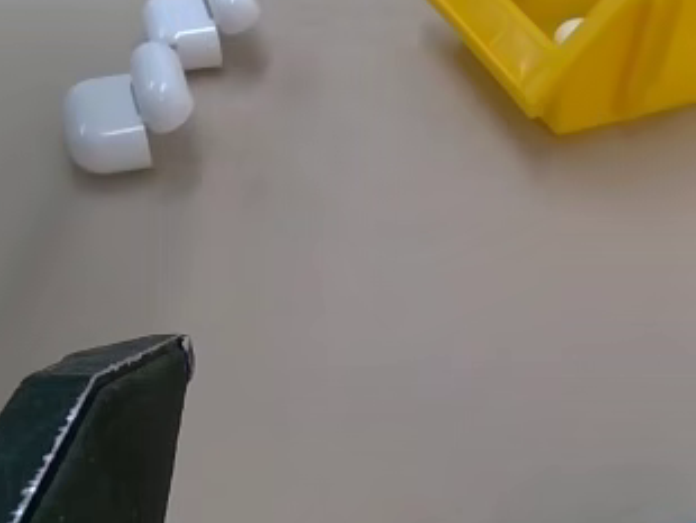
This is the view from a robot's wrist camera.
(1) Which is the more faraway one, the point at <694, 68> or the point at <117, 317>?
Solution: The point at <694, 68>.
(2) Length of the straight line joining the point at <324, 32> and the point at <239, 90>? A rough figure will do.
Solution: 0.06 m.
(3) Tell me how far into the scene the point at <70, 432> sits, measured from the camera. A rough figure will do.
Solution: 0.07 m.
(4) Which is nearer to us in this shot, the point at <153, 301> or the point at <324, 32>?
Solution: The point at <153, 301>.
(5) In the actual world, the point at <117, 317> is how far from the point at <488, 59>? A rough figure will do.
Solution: 0.19 m.
